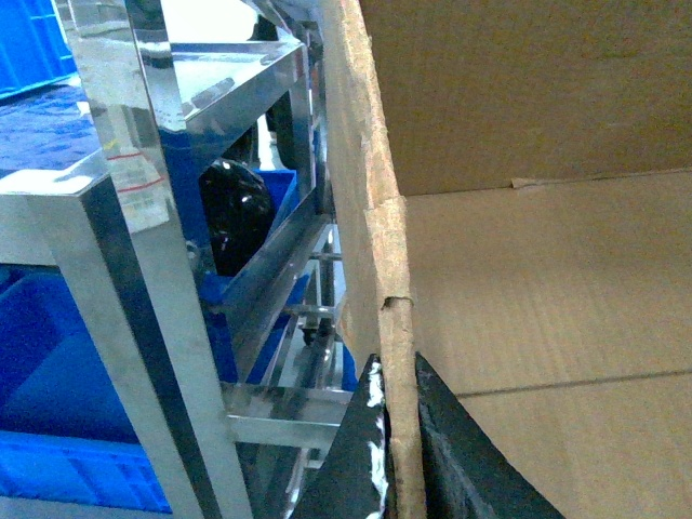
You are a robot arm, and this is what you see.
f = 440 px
- Verify: point (637,355) has smaller depth from the camera than point (509,171). (yes/no)
- Yes.
- Checking: how far is point (509,171) from point (443,268)? Measure in centimeters.
- Roughly 9.0 cm.
- Need the farther of point (452,100) and point (640,234) from the camera.
- Point (640,234).
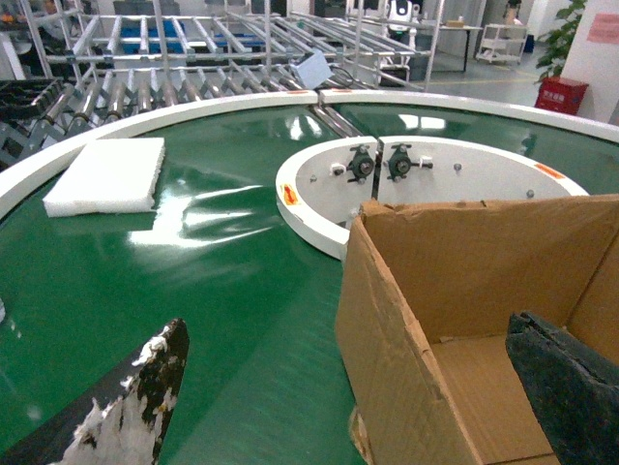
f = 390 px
- Verify: point (355,405) has smaller depth from the camera than point (127,381). (yes/no)
- No.
- Checking: how far is point (93,174) from point (355,405)? Measure in centimeters.
- Roughly 71.1 cm.
- Need the farther of point (8,172) and point (246,319) from the camera.
- Point (8,172).
